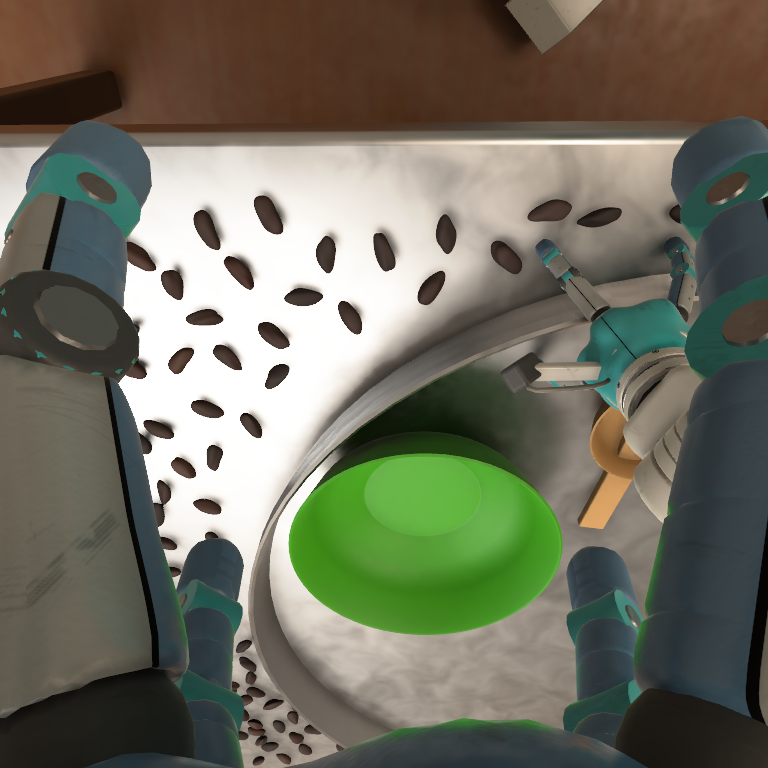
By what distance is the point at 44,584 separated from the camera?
44mm

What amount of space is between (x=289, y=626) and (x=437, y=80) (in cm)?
101.1

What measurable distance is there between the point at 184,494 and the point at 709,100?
1197 millimetres

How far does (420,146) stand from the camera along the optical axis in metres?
0.42

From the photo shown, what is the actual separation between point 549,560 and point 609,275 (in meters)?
0.28

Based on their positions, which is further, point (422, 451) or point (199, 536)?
point (199, 536)

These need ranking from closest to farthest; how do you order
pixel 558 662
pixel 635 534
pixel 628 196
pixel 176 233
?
1. pixel 628 196
2. pixel 176 233
3. pixel 635 534
4. pixel 558 662

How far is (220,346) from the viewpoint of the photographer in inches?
20.52

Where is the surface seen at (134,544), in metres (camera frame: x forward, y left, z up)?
(0.050, 0.022, -0.014)

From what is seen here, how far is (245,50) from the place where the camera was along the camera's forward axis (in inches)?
42.90

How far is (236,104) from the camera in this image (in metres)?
1.14

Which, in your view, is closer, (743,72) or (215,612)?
(215,612)

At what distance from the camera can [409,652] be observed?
78.7 centimetres

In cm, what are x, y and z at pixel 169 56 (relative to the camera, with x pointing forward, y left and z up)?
(110.0, 41.8, 63.8)

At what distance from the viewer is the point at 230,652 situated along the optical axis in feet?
0.41

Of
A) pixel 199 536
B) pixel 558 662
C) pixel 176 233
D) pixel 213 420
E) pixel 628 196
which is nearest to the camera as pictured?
pixel 628 196

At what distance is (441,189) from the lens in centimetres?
44.2

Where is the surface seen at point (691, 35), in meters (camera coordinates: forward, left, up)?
(1.049, -0.572, 0.648)

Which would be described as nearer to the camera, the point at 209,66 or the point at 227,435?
the point at 227,435

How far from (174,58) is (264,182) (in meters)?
0.87

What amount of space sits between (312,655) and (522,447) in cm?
46.2

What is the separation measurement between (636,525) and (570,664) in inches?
11.20

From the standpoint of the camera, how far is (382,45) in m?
1.08
